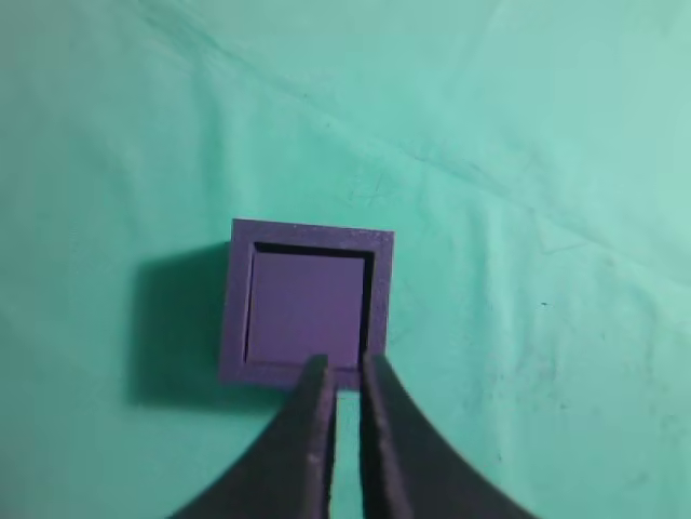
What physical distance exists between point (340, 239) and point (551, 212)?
16.1 centimetres

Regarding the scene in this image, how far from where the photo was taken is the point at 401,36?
354mm

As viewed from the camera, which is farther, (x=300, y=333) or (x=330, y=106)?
(x=330, y=106)

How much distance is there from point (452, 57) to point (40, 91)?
10.77 inches

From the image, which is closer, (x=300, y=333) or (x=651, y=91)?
(x=300, y=333)

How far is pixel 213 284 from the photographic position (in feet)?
1.115

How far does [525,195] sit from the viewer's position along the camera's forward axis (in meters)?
0.348

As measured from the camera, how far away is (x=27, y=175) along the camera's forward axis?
34.9 centimetres

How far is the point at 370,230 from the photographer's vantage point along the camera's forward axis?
26.6 centimetres

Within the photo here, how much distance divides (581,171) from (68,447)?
1.227 ft

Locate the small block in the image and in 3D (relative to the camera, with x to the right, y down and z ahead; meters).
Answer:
(307, 307), at (-0.021, 0.034, 0.266)

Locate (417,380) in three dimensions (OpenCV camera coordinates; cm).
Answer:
(4.4, 8.9, 33.8)

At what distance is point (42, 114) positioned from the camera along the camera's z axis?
0.351m

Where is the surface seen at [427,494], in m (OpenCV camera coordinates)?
(0.010, 0.032, 0.067)

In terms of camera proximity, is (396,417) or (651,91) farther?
(651,91)

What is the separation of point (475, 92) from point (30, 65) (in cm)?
29.5

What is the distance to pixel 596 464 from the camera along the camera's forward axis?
1.100 feet

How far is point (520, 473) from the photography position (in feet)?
1.101
